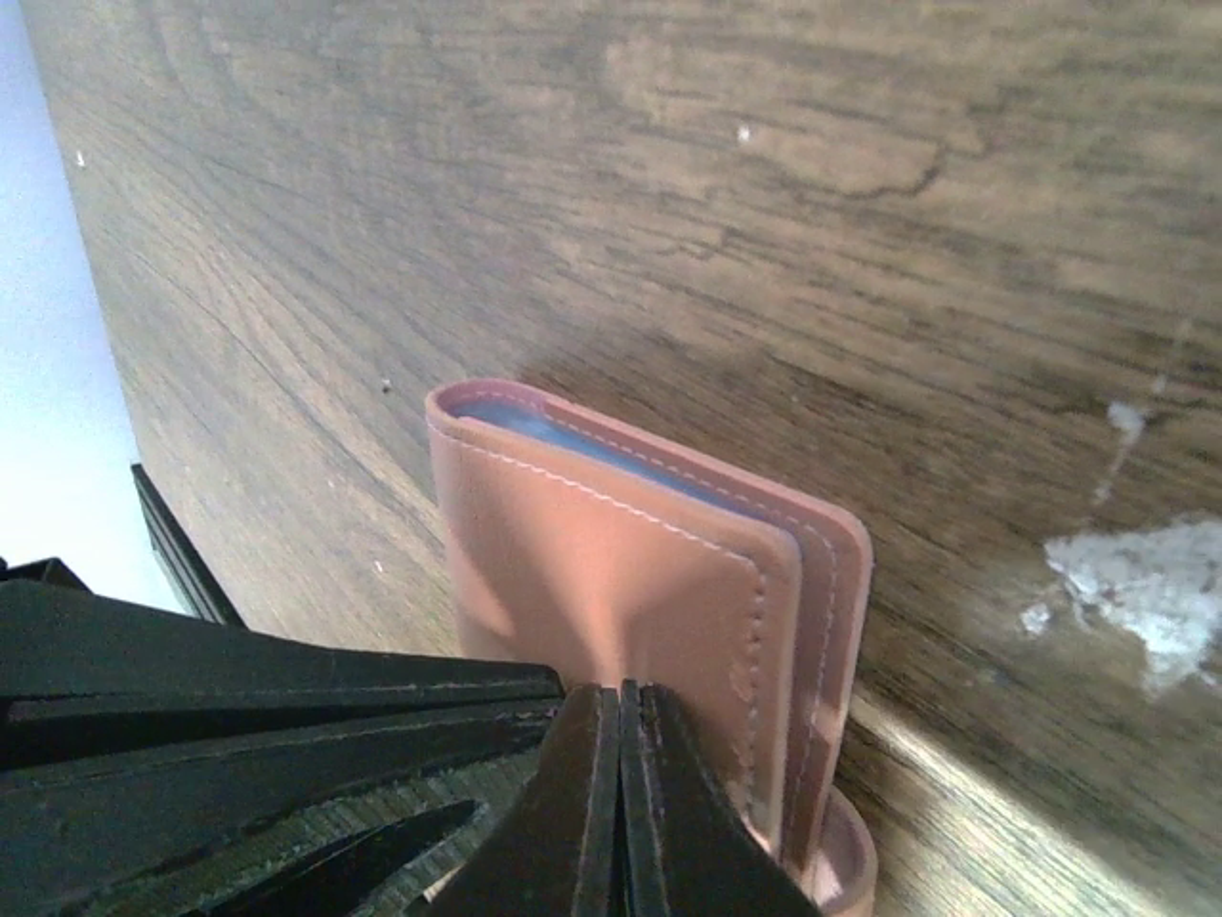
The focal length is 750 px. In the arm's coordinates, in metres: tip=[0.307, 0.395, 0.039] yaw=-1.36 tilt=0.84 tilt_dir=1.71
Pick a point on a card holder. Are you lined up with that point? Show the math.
Card holder: pixel (613, 554)
Spot straight below the gripper: (637, 716)
Error right in the image: about -0.004 m
Error up in the image: about 0.022 m
Image right, in the arm's axes = (cos(yaw), sin(yaw)) = (cos(-1.36), sin(-1.36)) = (0.209, -0.978)
Image up, in the arm's axes = (-sin(yaw), cos(yaw)) = (0.978, 0.209)
Move = error right * image right + error up * image up = -0.004 * (0.209, -0.978) + 0.022 * (0.978, 0.209) = (0.021, 0.009) m
Goal = tip + move = (0.307, 0.395) + (0.021, 0.009) = (0.328, 0.404) m
Distance to move = sqrt(0.021^2 + 0.009^2) = 0.023 m
Lined up (within 0.02 m)? 0.023 >= 0.02, so no
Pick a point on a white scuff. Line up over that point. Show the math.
White scuff: pixel (1148, 581)
Spot straight below the gripper: (637, 716)
Error right in the image: about 0.045 m
Error up in the image: about 0.033 m
Image right, in the arm's axes = (cos(yaw), sin(yaw)) = (cos(-1.36), sin(-1.36)) = (0.209, -0.978)
Image up, in the arm's axes = (-sin(yaw), cos(yaw)) = (0.978, 0.209)
Move = error right * image right + error up * image up = 0.045 * (0.209, -0.978) + 0.033 * (0.978, 0.209) = (0.042, -0.037) m
Goal = tip + move = (0.307, 0.395) + (0.042, -0.037) = (0.349, 0.358) m
Distance to move = sqrt(0.042^2 + (-0.037)^2) = 0.056 m
Lined up before moving (within 0.02 m)? 0.056 >= 0.02, so no
